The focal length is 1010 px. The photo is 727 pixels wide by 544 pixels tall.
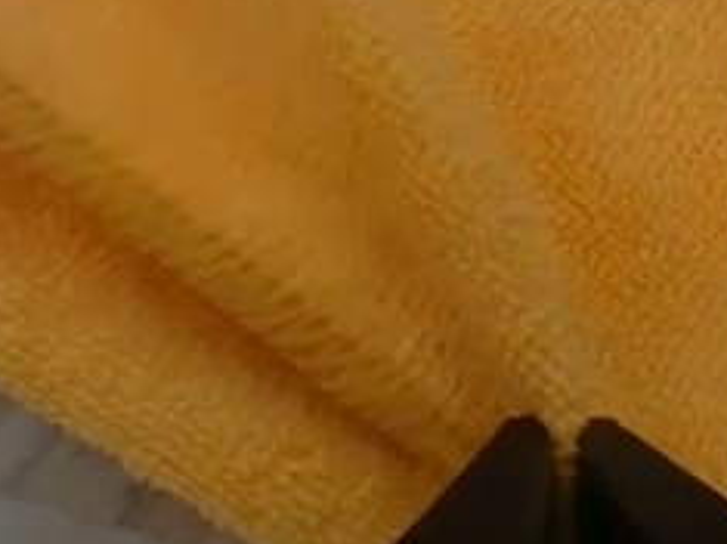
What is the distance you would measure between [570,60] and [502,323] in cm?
3.8

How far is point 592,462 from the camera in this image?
0.298 feet

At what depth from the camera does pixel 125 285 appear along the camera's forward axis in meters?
0.113

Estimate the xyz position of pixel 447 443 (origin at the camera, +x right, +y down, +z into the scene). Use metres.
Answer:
(0.009, 0.019, 0.108)

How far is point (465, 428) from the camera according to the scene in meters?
0.108

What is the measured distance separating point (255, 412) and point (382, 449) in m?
0.014

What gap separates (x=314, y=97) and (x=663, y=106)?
0.144ft

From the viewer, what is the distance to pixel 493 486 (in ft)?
0.276

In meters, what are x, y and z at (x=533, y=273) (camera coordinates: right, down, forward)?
(0.019, 0.000, 0.111)

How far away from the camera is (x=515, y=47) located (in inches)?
4.93

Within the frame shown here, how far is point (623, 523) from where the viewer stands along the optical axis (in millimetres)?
79

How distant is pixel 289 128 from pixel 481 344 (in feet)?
0.108

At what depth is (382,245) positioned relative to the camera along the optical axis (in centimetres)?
11.2

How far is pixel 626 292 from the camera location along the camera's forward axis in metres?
0.115

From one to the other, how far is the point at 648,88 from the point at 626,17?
0.011 m

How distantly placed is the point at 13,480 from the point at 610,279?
0.230ft

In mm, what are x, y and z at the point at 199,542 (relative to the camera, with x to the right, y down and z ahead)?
(-18, 30, 113)

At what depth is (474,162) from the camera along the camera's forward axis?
0.116 meters
